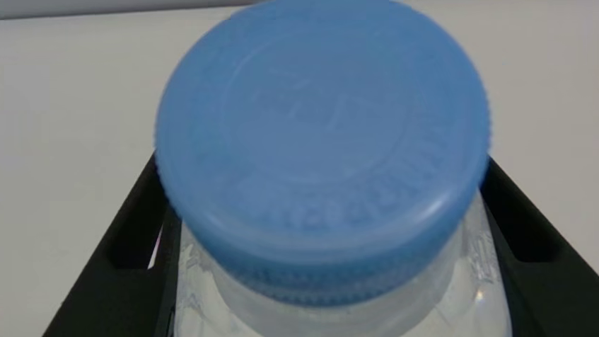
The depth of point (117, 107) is 34.9 cm.
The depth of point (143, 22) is 40.5 cm.
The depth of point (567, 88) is 32.2 cm.
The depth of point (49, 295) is 26.9 cm.
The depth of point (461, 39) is 35.8 cm.
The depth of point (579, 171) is 28.5 cm.
